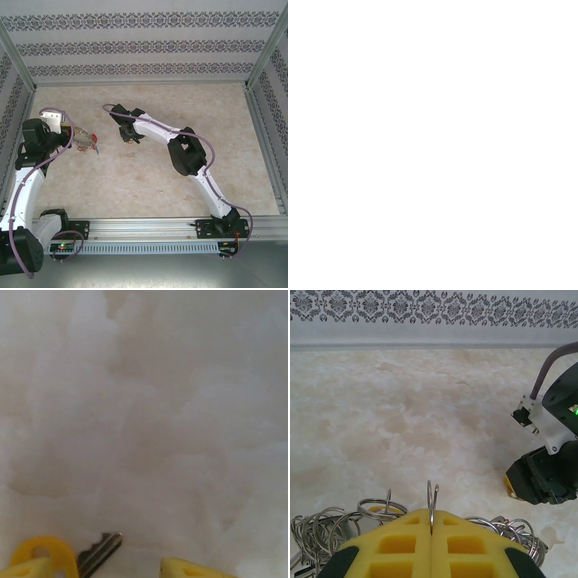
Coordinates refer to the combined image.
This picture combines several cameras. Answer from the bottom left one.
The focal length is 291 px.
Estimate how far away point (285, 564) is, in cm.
10.5
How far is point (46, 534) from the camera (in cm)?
9.7
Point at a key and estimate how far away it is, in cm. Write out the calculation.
Pixel: (99, 551)
Edges: (79, 571), (116, 532)
Size in pixels = sqrt((116 - 79)^2 + (571 - 532)^2) = 54 px
Actual size ≈ 1.9 cm
Depth = focal length * actual size / size in pixels = 291 * 1.9 / 54 = 10.2 cm
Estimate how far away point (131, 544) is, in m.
0.099
